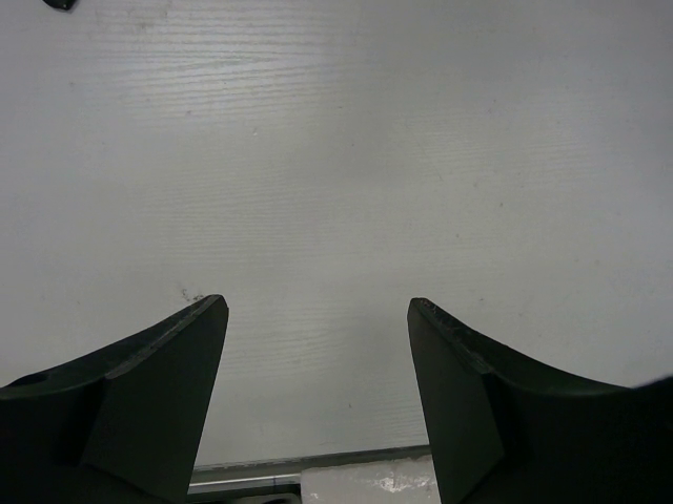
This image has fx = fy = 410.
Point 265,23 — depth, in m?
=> around 0.267 m
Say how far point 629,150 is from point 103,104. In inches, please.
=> around 14.7 in
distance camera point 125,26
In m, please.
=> around 0.261 m
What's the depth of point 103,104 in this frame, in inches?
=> around 10.5 in
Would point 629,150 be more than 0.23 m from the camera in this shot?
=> yep
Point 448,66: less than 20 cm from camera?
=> nope
